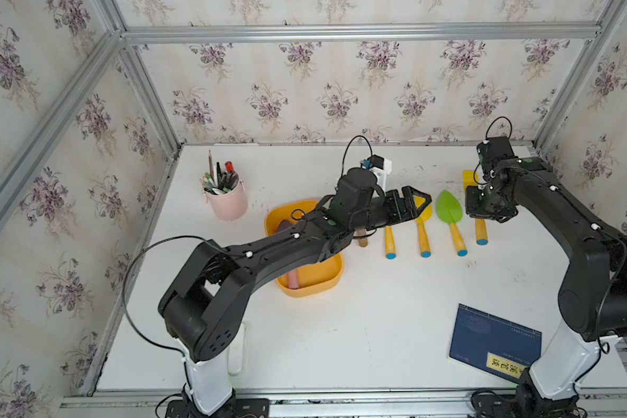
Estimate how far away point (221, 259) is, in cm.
51.0
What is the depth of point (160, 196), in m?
1.160
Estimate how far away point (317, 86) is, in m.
1.114
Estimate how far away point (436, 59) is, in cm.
106.0
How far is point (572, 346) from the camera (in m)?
0.550
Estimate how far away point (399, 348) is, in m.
0.836
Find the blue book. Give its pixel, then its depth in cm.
(502, 347), 83.6 cm
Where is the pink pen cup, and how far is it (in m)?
(223, 190), 0.956 m
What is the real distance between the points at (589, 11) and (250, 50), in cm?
86.7
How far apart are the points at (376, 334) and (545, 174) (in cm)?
49.0
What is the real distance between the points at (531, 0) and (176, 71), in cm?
93.9
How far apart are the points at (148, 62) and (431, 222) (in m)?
0.878
